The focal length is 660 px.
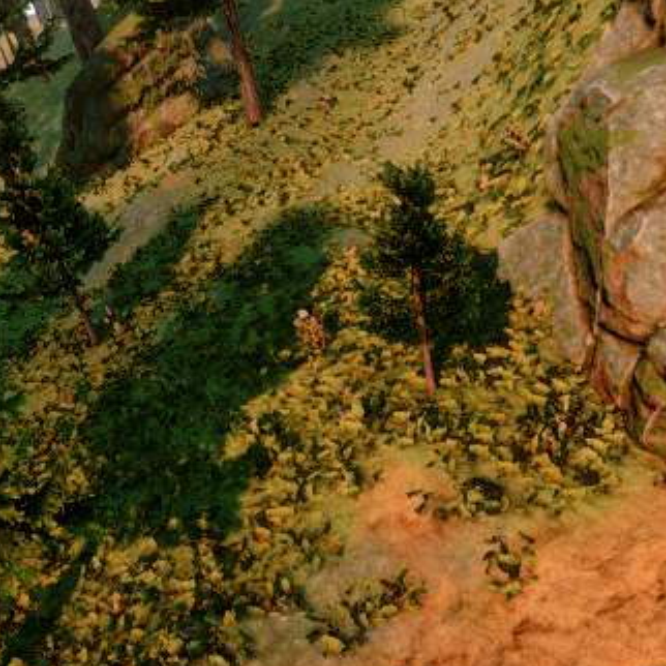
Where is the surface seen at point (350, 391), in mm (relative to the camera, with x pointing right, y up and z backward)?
(248, -1016, -11266)

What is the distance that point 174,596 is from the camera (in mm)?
9314

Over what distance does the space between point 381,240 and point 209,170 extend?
54.3 ft

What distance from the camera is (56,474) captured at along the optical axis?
702 centimetres

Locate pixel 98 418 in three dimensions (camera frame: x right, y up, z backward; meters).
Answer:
(-5.25, -1.91, -14.20)

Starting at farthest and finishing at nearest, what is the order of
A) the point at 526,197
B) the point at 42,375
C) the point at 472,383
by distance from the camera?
1. the point at 42,375
2. the point at 526,197
3. the point at 472,383

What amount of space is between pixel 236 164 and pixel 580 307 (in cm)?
1579

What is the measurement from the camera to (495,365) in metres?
11.3

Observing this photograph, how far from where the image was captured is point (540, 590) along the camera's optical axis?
8.46 m

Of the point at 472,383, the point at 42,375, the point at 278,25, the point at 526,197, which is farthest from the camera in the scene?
the point at 278,25

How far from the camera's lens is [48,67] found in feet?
94.1

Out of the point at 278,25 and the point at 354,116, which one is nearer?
the point at 354,116

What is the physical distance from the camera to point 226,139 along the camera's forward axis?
86.8ft

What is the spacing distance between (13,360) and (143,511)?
12656 millimetres

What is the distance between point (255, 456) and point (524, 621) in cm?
478

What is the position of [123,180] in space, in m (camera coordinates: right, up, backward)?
(-9.82, 7.00, -30.18)

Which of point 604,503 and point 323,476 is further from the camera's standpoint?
point 323,476

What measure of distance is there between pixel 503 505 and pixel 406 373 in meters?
2.87

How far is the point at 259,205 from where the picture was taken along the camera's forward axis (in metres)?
20.5

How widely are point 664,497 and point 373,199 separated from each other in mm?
12576

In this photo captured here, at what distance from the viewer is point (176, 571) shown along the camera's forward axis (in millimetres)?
9786

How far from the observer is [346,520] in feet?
31.3

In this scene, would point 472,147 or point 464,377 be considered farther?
point 472,147
